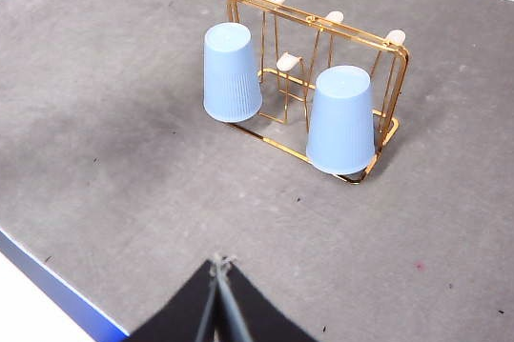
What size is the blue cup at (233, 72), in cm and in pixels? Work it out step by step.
Physical span ≈ 12.1 cm
Edge pixels: (233, 23), (233, 121)
Span in pixels = 121 - 23 = 98 px
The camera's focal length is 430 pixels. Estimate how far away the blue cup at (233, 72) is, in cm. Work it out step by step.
Distance = focal length · physical span / span in pixels = 430 · 12.1 / 98 = 53.1 cm
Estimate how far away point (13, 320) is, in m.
0.502
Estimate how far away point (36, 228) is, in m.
0.570
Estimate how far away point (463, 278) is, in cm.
47.6
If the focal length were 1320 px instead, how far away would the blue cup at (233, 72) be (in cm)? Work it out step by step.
Distance = focal length · physical span / span in pixels = 1320 · 12.1 / 98 = 163.0 cm
